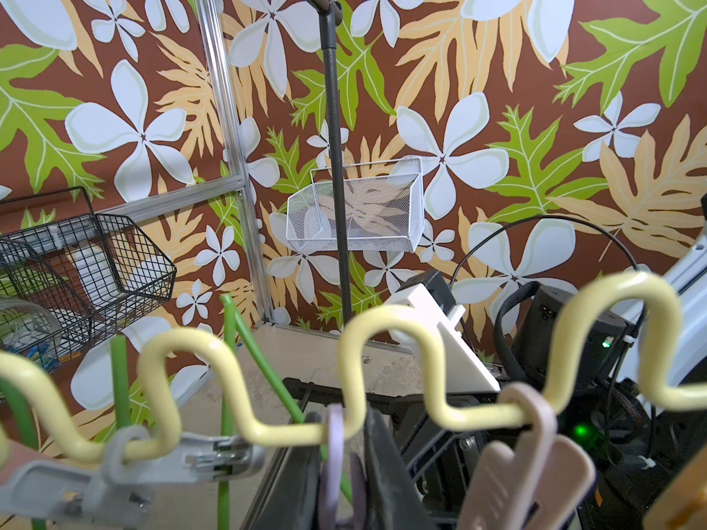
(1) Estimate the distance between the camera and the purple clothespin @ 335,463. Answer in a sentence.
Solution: The purple clothespin @ 335,463 has a depth from the camera of 7.3 cm.
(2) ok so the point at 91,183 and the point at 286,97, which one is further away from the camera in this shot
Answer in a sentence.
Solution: Of the point at 91,183 and the point at 286,97, the one farther from the camera is the point at 286,97.
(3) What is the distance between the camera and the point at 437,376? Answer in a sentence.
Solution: In this image, the depth of the point at 437,376 is roughly 8.5 cm.
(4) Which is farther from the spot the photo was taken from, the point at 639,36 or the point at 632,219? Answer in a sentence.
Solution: In this photo, of the point at 639,36 and the point at 632,219, the more distant one is the point at 632,219.
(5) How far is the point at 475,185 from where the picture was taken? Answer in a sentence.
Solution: The estimated depth of the point at 475,185 from the camera is 58.5 cm.
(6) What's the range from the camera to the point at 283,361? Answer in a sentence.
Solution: Measured from the camera, the point at 283,361 is 72.4 cm away.
